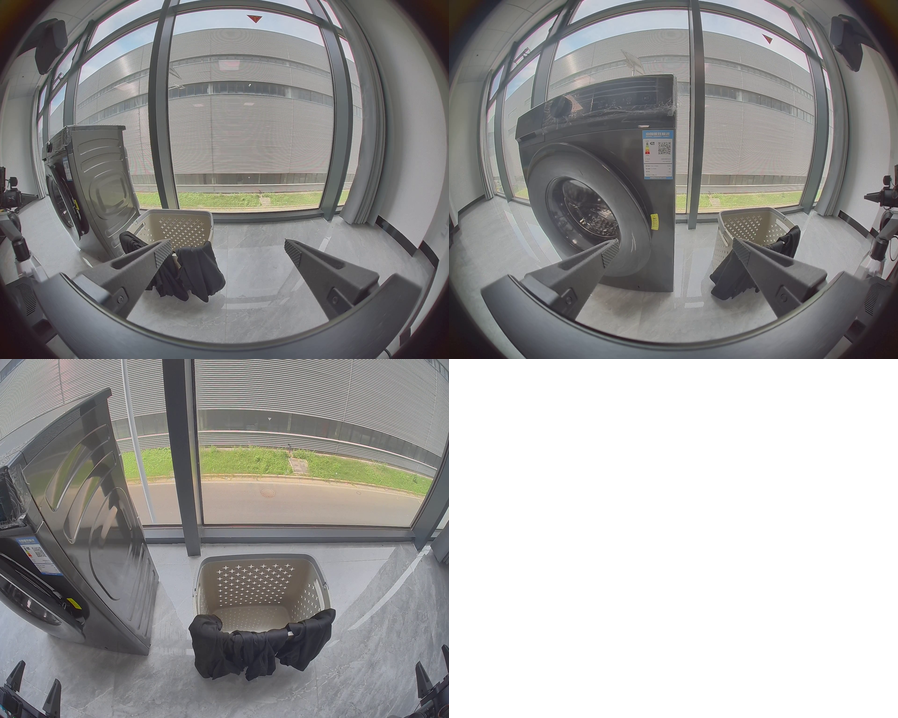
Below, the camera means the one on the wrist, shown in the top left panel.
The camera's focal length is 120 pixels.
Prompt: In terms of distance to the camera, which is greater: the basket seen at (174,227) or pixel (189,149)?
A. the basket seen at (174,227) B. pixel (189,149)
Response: B.

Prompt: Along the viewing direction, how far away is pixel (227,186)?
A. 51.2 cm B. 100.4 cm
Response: B.

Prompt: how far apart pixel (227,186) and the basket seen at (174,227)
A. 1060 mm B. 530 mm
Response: B.

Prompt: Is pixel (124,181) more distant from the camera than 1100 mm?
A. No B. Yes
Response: A.

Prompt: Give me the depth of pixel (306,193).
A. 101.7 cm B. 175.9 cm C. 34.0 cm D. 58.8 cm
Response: A.

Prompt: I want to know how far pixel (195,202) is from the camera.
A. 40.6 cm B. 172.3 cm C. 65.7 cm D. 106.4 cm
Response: D.

